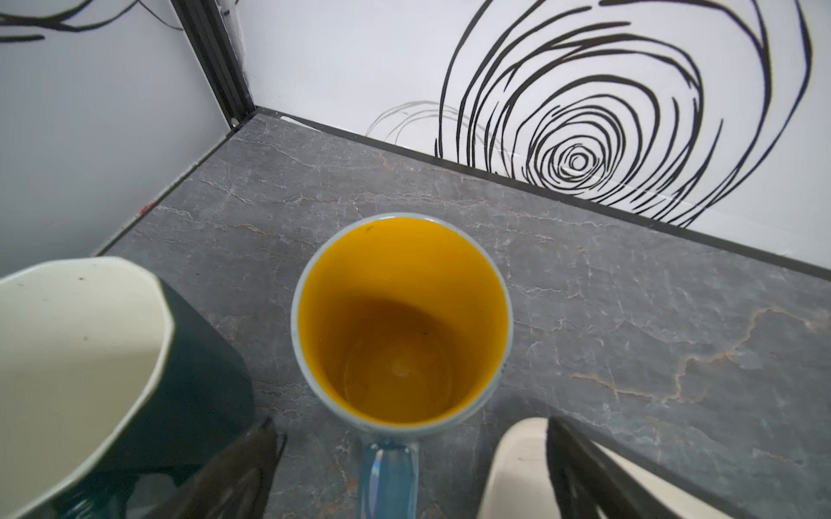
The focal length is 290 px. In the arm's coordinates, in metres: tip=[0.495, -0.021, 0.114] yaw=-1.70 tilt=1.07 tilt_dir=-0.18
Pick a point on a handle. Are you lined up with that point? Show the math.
Handle: pixel (388, 483)
Spot straight below the gripper: (410, 432)
Offset right in the picture ≈ -0.006 m
Offset up in the picture ≈ -0.013 m
Picture right, in the arm's axes = (cos(yaw), sin(yaw)) = (cos(-1.70), sin(-1.70)) = (-0.129, -0.992)
Picture up, in the arm's axes = (-sin(yaw), cos(yaw)) = (0.992, -0.129)
Move = offset right × picture right + offset up × picture up = -0.006 × (-0.129, -0.992) + (-0.013) × (0.992, -0.129) = (-0.012, 0.008) m
New position = tip + move = (0.495, -0.021) + (-0.012, 0.008) = (0.483, -0.013) m
Length of the move = √((-0.012)² + 0.008²) = 0.014 m
Lined up (within 0.02 m)? 0.014 < 0.02, so yes
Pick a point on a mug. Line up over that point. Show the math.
Mug: pixel (162, 397)
Spot straight below the gripper: (410, 432)
Offset right in the picture ≈ -0.083 m
Offset up in the picture ≈ 0.010 m
Picture right, in the arm's axes = (cos(yaw), sin(yaw)) = (cos(-1.70), sin(-1.70)) = (-0.129, -0.992)
Picture up, in the arm's axes = (-sin(yaw), cos(yaw)) = (0.992, -0.129)
Move = offset right × picture right + offset up × picture up = -0.083 × (-0.129, -0.992) + 0.010 × (0.992, -0.129) = (0.021, 0.081) m
New position = tip + move = (0.495, -0.021) + (0.021, 0.081) = (0.516, 0.060) m
Length of the move = √(0.021² + 0.081²) = 0.084 m
Lined up before moving (within 0.02 m)? 0.084 ≥ 0.02, so no
